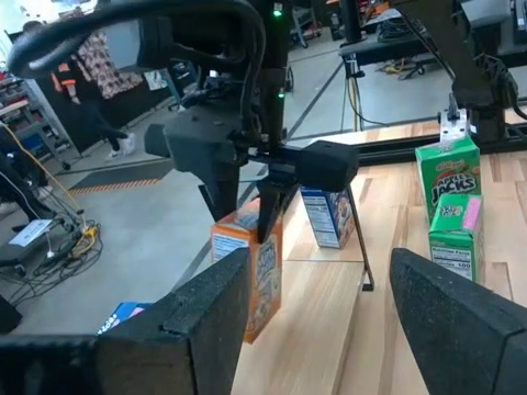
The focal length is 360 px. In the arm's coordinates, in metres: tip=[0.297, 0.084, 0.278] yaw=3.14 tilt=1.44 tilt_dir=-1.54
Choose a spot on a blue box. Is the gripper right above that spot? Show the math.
Blue box: at (328, 207)
Spot straight below the gripper: below the image
Offset right in the image: about -0.008 m
Offset up in the image: about 0.359 m
Image right, in the arm's axes = (cos(yaw), sin(yaw)) = (cos(3.14), sin(3.14)) = (-1.000, 0.002)
Image up, in the arm's axes = (-sin(yaw), cos(yaw)) = (-0.002, -1.000)
Move = offset right * image right + offset up * image up = -0.008 * (-1.000, 0.002) + 0.359 * (-0.002, -1.000) = (0.007, -0.359) m
New position = tip + move = (0.297, 0.084) + (0.007, -0.359) = (0.304, -0.275) m
Length of the move = sqrt(0.007^2 + (-0.359)^2) = 0.359 m
Lined up (within 0.02 m)? 0.359 >= 0.02, so no
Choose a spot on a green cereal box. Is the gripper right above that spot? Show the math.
Green cereal box: at (448, 159)
Spot straight below the gripper: below the image
Offset right in the image: about 0.158 m
Offset up in the image: about 0.342 m
Image right, in the arm's axes = (cos(yaw), sin(yaw)) = (cos(3.14), sin(3.14)) = (-1.000, 0.002)
Image up, in the arm's axes = (-sin(yaw), cos(yaw)) = (-0.002, -1.000)
Move = offset right * image right + offset up * image up = 0.158 * (-1.000, 0.002) + 0.342 * (-0.002, -1.000) = (-0.159, -0.342) m
New position = tip + move = (0.297, 0.084) + (-0.159, -0.342) = (0.138, -0.258) m
Length of the move = sqrt((-0.159)^2 + (-0.342)^2) = 0.377 m
Lined up (within 0.02 m)? 0.377 >= 0.02, so no
